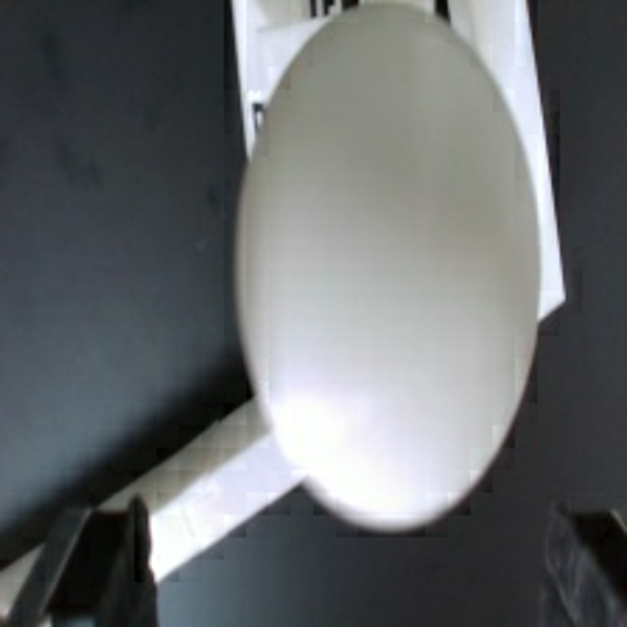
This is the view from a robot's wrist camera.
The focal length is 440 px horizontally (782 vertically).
how far apart the spot at pixel [578, 118] and the spot at pixel [466, 340]
I need it in centimeters. No need to be exact. Number only. -> 18
what is distance of the spot at pixel [424, 65] to the camera
I need it in centimeters. No need to be exact. Number only. -> 7
How far away from the viewer does the spot at pixel [314, 340] sit, in centimeters? No need to be exact. Number only. -> 7
What depth does the camera see the spot at pixel [466, 340] at, in centimeters? No need to be exact. Number only. -> 7
So which is further, the spot at pixel [429, 144] or the spot at pixel [578, 118]? -> spot at pixel [578, 118]
